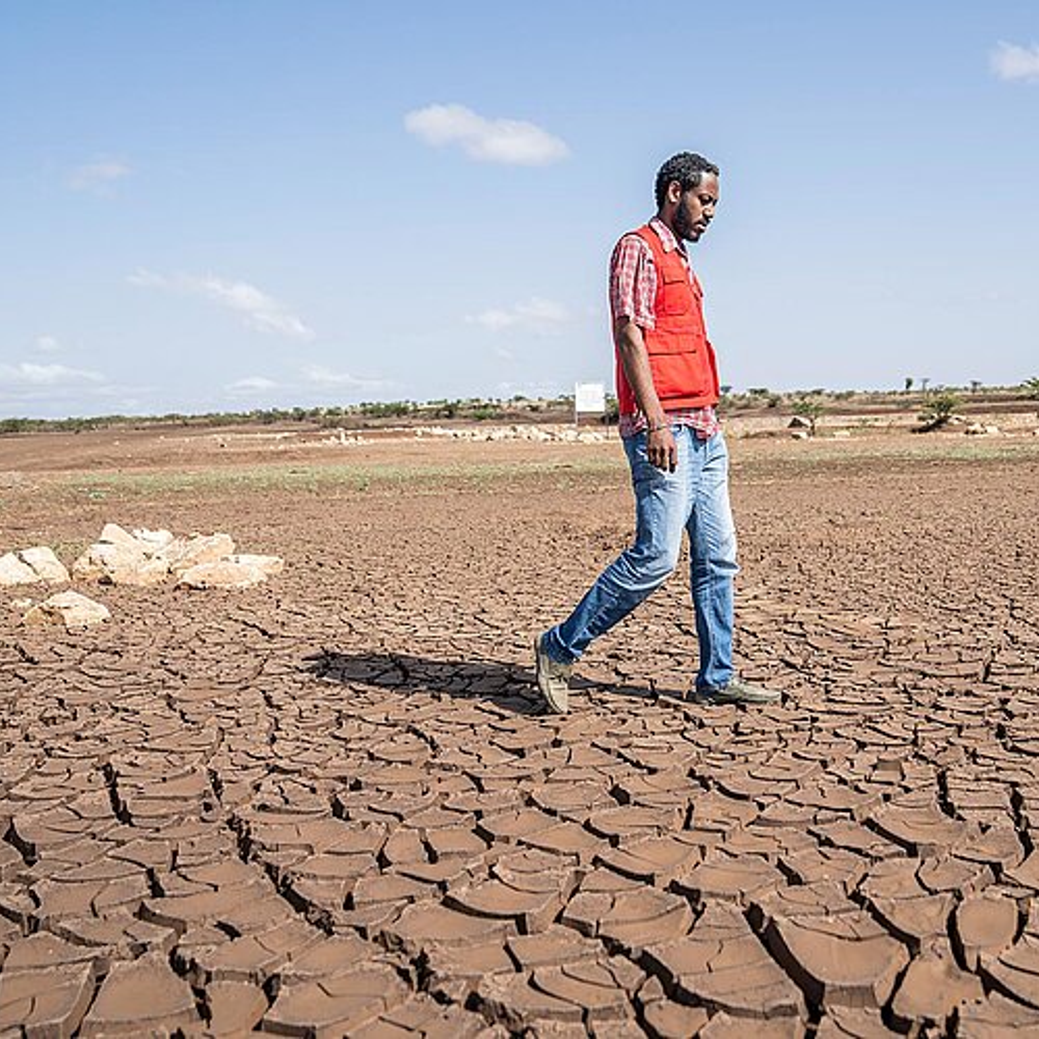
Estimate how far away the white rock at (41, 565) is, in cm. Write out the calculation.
Endpoints: (30, 547), (64, 583)
True size ≈ 36.1 cm
Size in pixels = √((64 − 30)² + (583 − 547)²) = 50 px
Focal length ≈ 1170 px
Distance from the camera = focal length × true size / size in pixels = 1170 × 36.1 / 50 = 844.7 cm
